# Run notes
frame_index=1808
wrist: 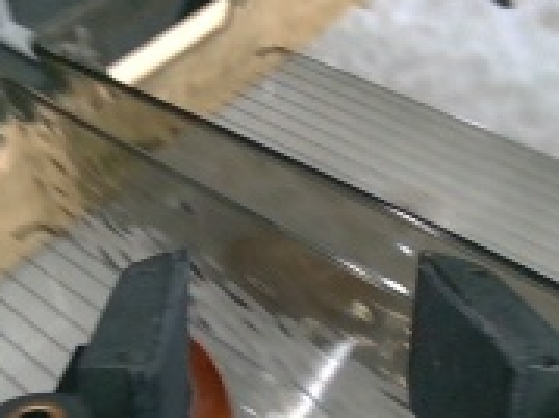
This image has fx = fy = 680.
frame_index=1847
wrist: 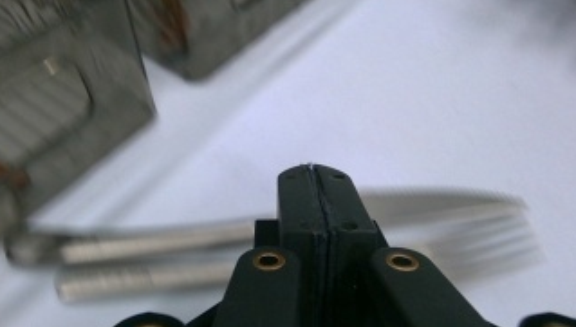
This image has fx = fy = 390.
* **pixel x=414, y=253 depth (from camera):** 7 cm
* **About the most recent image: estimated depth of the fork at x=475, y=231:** 18 cm
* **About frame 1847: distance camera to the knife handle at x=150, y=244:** 17 cm
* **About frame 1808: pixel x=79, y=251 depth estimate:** 27 cm
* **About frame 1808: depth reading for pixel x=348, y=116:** 34 cm
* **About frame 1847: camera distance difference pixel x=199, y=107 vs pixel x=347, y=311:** 14 cm
